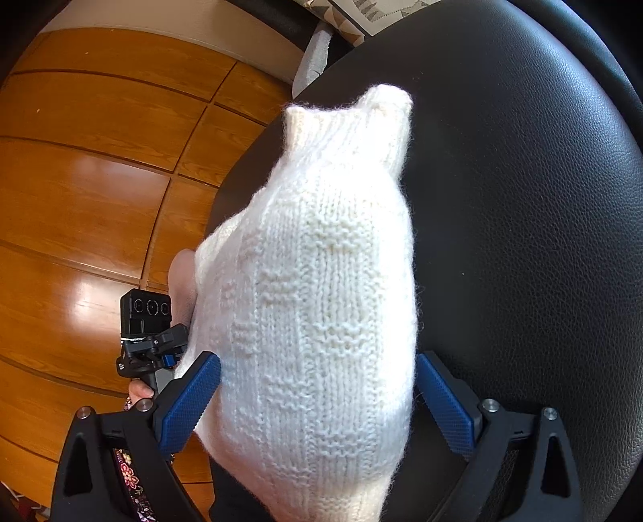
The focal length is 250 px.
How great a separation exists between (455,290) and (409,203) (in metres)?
0.061

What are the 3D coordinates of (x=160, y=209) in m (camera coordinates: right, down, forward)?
(-0.544, -0.250, 0.713)

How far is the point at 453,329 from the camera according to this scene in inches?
4.02

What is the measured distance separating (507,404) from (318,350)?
0.281 ft

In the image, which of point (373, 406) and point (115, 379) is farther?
point (115, 379)

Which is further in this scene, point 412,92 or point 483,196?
point 412,92

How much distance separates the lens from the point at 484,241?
97 mm

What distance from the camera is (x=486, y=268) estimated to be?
9.4cm

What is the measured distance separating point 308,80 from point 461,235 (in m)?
0.585

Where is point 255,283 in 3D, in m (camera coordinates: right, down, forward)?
(-0.028, 0.001, 0.110)

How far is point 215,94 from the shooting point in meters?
0.829

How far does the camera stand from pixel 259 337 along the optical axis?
105mm

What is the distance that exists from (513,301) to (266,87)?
4.723 feet

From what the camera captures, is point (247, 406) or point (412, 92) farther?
point (412, 92)

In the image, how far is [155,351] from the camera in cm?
22.0

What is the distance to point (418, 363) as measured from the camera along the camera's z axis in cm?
10.3

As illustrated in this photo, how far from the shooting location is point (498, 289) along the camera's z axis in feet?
0.289
